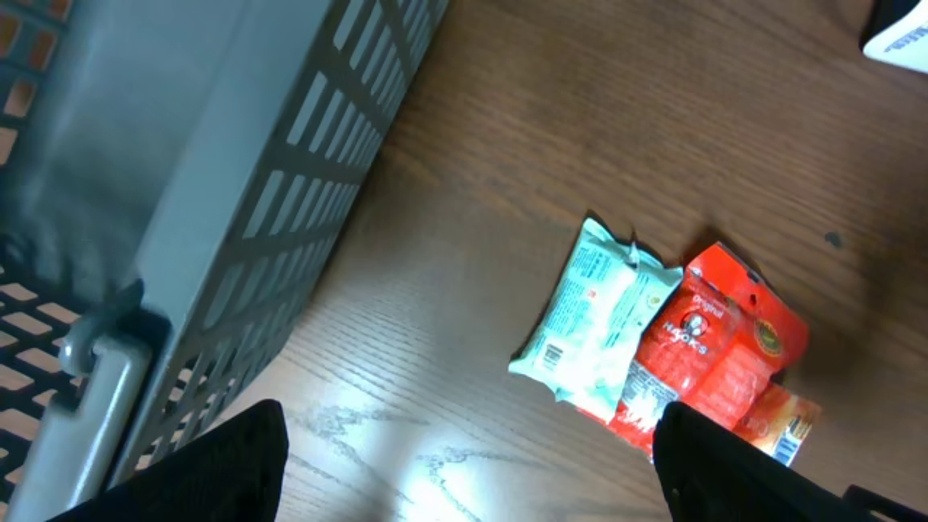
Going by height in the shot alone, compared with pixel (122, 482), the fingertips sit higher.
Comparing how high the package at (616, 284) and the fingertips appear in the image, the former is higher.
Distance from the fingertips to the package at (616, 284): 274 mm.
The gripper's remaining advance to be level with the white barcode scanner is 296 mm.
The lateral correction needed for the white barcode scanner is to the right.
